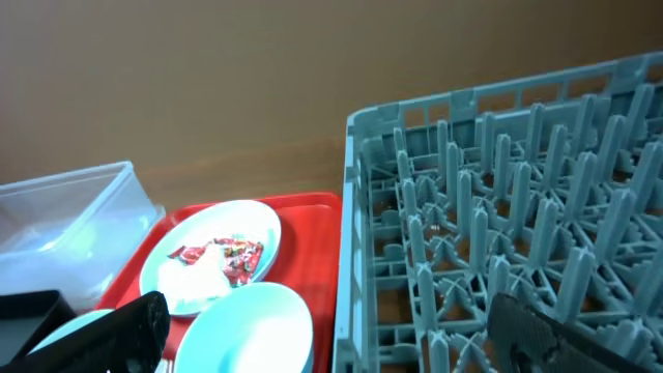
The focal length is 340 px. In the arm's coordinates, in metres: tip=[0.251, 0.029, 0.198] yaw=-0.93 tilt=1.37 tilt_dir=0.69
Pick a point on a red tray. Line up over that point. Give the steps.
Red tray: pixel (305, 269)
Spot straight below the gripper: below the image
Offset right in the image ≈ -0.080 m
Offset up in the image ≈ 0.198 m
Image right, in the arm's axes = (cos(yaw), sin(yaw)) = (cos(-0.93), sin(-0.93)) = (0.598, -0.802)
Image up, in the arm's axes = (-sin(yaw), cos(yaw)) = (0.802, 0.598)
Move = offset right * image right + offset up * image up = -0.080 * (0.598, -0.802) + 0.198 * (0.802, 0.598) = (0.111, 0.183) m
Goal = tip + move = (0.251, 0.029) + (0.111, 0.183) = (0.362, 0.212) m
Length of the move = sqrt(0.111^2 + 0.183^2) = 0.214 m
Already lined up (within 0.02 m)? 0.214 >= 0.02, so no
